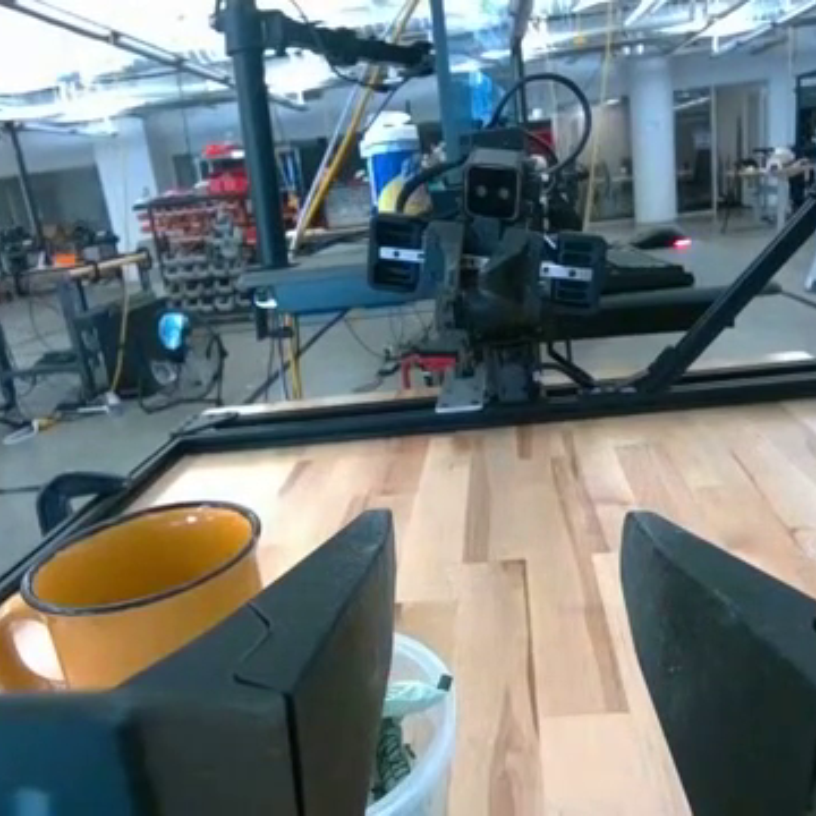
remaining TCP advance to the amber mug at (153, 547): 8 in
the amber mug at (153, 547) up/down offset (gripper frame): 5 in down
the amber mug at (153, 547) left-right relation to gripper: left
